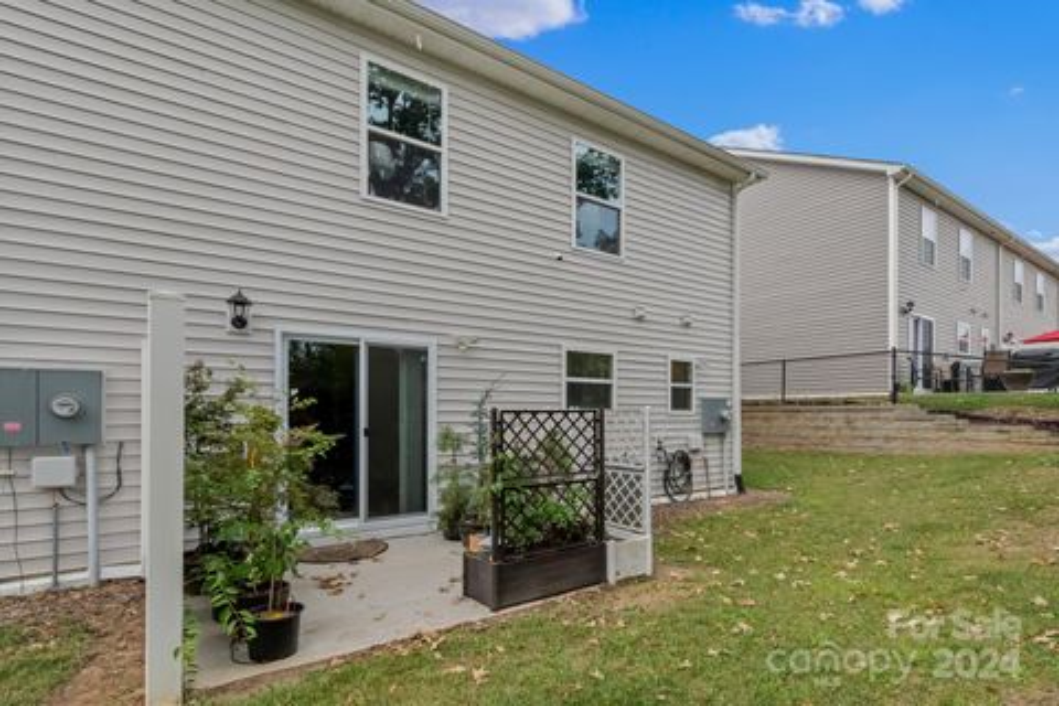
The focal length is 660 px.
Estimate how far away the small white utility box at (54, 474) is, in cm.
480.5
